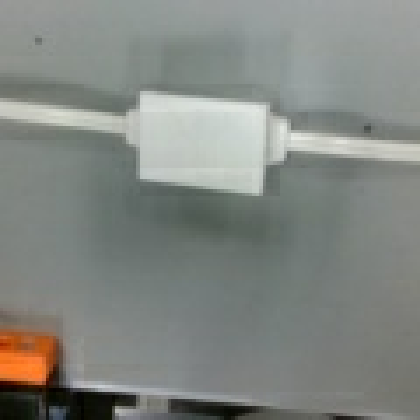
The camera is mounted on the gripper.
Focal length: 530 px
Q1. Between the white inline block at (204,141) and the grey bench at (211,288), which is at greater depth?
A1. the grey bench

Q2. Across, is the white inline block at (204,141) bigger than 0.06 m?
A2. nope

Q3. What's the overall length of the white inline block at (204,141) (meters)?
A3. roughly 0.043 m

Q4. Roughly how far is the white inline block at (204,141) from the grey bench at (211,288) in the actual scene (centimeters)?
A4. roughly 7.4 cm

